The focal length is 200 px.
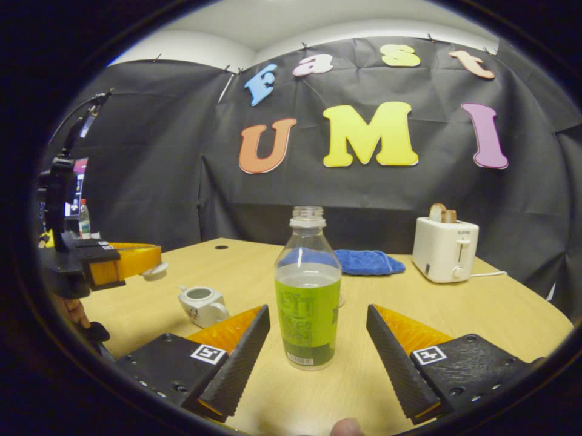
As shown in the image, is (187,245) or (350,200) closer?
(350,200)

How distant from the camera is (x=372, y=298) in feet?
1.115

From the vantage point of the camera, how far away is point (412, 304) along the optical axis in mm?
282

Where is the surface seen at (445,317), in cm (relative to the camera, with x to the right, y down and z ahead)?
(26.0, 20.0, 21.0)

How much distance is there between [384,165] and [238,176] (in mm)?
683

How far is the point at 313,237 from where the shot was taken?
164mm

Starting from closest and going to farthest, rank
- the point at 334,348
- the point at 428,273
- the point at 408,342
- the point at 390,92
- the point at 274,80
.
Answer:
the point at 408,342
the point at 334,348
the point at 428,273
the point at 390,92
the point at 274,80

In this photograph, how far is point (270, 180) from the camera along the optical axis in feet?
2.751

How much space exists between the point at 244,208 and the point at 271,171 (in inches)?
9.42

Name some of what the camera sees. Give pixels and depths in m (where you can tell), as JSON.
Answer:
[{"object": "white lid", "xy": [153, 270]}, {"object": "white toaster", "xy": [444, 248], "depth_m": 0.329}, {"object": "white teapot", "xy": [201, 304], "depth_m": 0.233}, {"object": "wooden table", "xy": [477, 309]}, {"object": "clear water bottle", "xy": [308, 302]}]

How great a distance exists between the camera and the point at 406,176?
1.819ft

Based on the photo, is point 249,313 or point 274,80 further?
point 274,80

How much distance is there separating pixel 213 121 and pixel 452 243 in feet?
4.884

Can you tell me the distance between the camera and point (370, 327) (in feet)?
0.377

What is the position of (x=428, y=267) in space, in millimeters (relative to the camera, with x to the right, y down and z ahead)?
(340, 144, 380)

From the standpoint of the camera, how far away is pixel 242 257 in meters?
0.651

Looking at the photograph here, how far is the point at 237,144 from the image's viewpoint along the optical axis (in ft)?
3.169

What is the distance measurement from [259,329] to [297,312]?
0.136 feet
